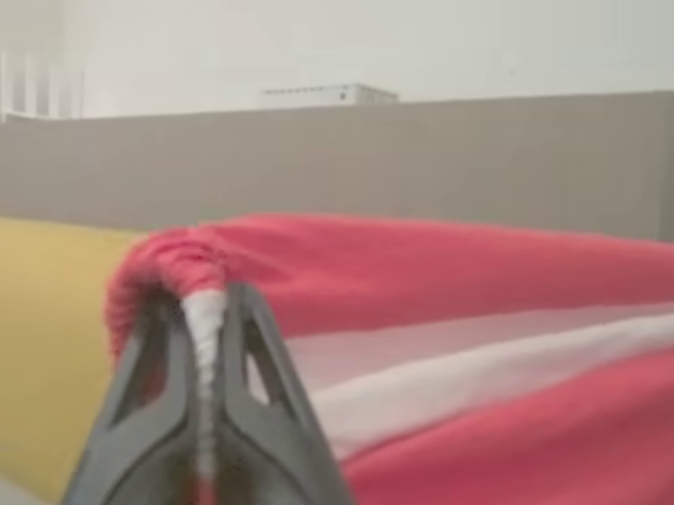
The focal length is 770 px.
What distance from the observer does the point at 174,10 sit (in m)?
1.72

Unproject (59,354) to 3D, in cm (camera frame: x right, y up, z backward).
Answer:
(-37.9, -14.0, -101.4)

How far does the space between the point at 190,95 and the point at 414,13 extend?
1.815ft

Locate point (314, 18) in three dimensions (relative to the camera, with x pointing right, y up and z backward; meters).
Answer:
(-0.045, 0.452, -1.496)

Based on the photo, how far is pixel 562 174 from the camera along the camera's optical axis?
3.167ft

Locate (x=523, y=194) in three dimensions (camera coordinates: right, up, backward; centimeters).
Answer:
(22.2, 7.1, -99.3)

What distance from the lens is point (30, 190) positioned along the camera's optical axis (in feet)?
5.31

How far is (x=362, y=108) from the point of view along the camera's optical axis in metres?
1.12

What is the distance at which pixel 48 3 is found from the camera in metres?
1.91

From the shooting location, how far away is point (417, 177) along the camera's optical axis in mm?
1068

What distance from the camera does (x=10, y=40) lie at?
1.83 m

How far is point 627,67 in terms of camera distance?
3.911 feet

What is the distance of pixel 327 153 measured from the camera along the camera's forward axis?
1148mm
